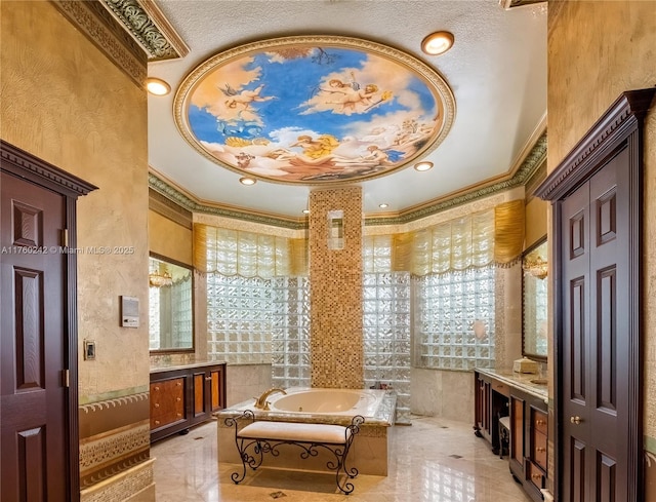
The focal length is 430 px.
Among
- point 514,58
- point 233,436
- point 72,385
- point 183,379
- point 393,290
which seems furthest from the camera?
point 393,290

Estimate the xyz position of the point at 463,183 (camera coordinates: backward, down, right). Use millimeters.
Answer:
(-5273, -825, 1655)

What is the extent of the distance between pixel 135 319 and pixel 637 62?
8.34 ft

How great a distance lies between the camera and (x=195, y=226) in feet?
19.5

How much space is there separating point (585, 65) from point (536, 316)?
10.2 ft

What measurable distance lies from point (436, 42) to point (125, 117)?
1844mm

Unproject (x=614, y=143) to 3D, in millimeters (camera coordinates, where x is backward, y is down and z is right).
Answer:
(-1551, -386, 1027)

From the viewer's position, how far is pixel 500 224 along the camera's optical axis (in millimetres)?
5094

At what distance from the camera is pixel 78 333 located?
2027mm

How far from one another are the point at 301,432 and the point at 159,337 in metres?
2.51

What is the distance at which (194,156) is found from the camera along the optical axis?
14.4 ft

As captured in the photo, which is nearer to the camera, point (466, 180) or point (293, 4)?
point (293, 4)

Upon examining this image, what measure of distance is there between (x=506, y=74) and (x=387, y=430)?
2.91 metres

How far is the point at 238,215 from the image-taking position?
6352 millimetres

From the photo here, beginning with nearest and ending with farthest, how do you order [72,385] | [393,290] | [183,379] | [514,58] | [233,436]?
[72,385] → [514,58] → [233,436] → [183,379] → [393,290]

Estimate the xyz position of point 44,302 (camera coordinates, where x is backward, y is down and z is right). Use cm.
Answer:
(-183, 22, -120)

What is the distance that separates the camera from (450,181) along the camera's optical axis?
5195 mm

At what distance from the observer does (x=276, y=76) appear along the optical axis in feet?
9.70

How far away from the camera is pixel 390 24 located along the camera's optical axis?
7.96ft

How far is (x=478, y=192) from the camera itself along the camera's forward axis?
5.41 m

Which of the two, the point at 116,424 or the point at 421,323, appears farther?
the point at 421,323

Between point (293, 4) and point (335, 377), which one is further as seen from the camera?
point (335, 377)

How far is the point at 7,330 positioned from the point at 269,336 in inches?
193
